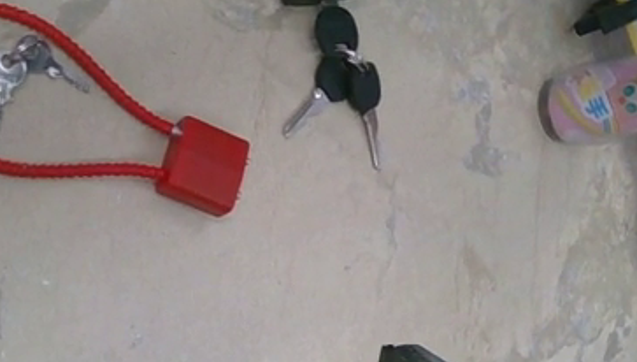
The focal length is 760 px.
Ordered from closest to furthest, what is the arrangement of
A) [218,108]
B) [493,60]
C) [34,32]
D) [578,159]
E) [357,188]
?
[34,32] < [218,108] < [357,188] < [493,60] < [578,159]

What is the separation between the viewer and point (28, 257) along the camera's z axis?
0.276 m

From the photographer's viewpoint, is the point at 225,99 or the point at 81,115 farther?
the point at 225,99

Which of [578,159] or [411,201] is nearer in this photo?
[411,201]

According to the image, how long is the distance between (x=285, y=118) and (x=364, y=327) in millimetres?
111

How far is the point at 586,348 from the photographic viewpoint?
0.495 m

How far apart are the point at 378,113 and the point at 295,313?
0.372ft

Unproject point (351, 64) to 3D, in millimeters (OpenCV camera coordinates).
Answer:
(14, -56, 375)

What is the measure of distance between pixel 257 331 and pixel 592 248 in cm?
26.2

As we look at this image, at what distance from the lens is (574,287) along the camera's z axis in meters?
0.490

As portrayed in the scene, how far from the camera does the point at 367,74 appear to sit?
38.1cm

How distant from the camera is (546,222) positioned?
47.8cm

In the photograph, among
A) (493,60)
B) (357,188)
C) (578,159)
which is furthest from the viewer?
(578,159)

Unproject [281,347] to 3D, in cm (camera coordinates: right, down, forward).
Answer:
(-1.8, 7.7, 34.7)

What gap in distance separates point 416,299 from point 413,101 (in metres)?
0.105

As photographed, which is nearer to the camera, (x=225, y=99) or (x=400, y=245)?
(x=225, y=99)

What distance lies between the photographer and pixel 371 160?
39.1cm

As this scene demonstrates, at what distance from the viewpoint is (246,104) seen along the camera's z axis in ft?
1.134

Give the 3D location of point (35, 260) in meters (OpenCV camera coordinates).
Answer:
(-0.109, 0.031, 0.278)

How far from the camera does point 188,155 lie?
303 mm

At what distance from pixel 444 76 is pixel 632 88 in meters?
0.100

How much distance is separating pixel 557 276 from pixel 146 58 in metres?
0.294

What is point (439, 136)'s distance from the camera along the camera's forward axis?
0.424 meters
